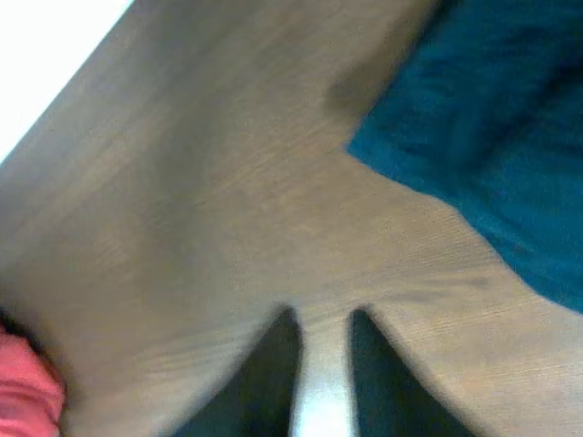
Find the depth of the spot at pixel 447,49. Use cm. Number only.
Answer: 24.6
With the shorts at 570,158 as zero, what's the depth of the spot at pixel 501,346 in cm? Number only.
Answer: 11.1
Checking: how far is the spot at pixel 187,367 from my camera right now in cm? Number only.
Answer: 53.3
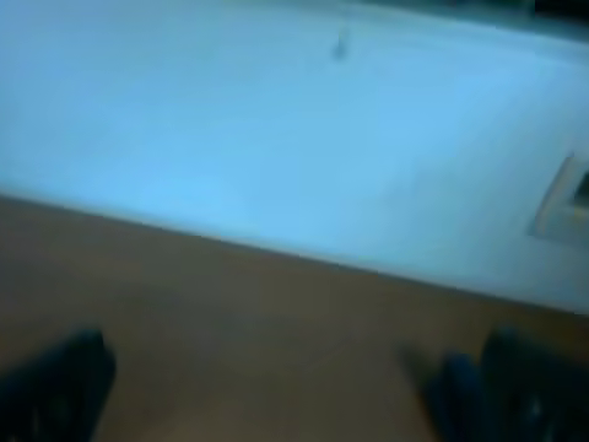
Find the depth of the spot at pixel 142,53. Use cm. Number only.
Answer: 55.6
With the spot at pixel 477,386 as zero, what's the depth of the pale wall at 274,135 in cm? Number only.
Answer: 19.8
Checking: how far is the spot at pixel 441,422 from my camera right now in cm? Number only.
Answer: 43.4
